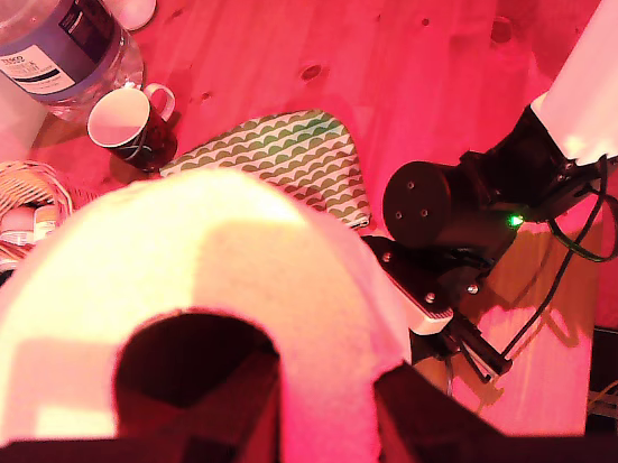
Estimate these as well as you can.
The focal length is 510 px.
pixel <389, 183> z distance from camera	38 centimeters
pixel <270, 416>–pixel <536, 0> distance	66 centimeters
pixel <554, 357> distance from lens	47 centimeters
closer to camera (pixel <270, 416> vs pixel <378, 30>)	pixel <270, 416>
nearer to lens (pixel <545, 68> / pixel <46, 145>)	pixel <545, 68>
lens-to-pixel <536, 0> distance	61 centimeters
pixel <545, 68> / pixel <378, 30> distance	21 centimeters
